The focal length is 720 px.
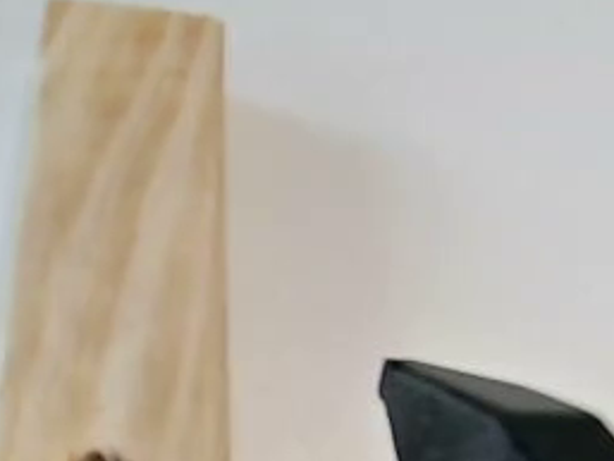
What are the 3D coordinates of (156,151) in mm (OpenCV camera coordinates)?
(-26, -14, 125)

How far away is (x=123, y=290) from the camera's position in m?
0.11

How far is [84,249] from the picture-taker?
0.11m

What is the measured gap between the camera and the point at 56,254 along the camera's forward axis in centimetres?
10.7

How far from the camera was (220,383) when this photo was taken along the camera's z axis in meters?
0.10

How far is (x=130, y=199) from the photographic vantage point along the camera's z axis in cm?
11.7

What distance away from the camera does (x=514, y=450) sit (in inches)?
2.75

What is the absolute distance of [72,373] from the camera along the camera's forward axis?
0.10m

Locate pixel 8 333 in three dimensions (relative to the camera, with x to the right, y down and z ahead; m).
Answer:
(-0.042, 0.014, 0.097)

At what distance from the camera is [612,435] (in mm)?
74

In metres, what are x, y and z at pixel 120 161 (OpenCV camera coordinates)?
(-0.031, -0.012, 0.121)

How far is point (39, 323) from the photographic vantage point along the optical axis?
0.327ft
